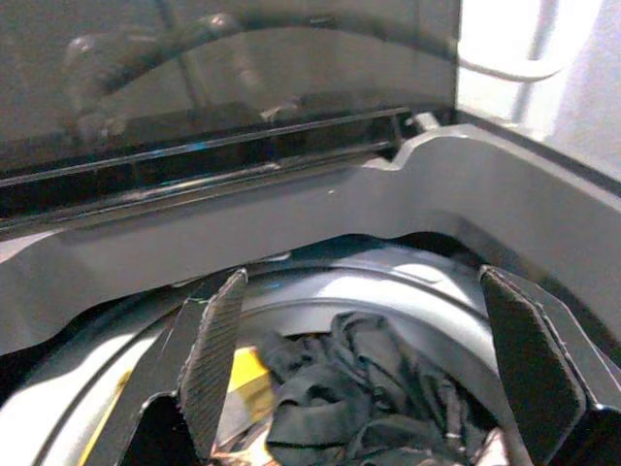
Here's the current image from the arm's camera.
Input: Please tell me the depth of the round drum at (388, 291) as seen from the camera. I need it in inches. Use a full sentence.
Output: The distance from the camera to the round drum at (388, 291) is 16.5 inches.
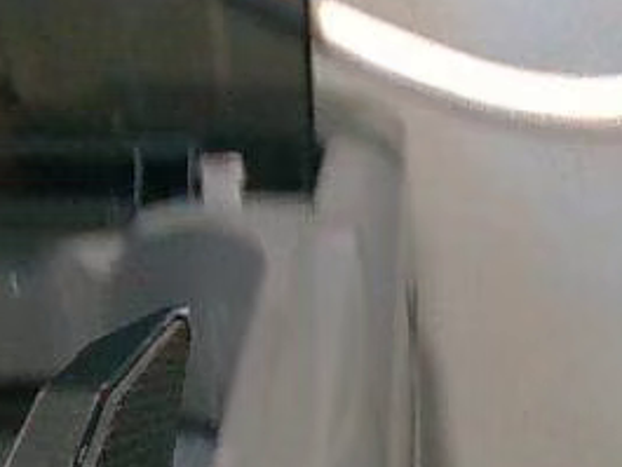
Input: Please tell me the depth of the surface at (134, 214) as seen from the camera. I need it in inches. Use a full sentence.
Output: The distance from the camera to the surface at (134, 214) is 13.6 inches.
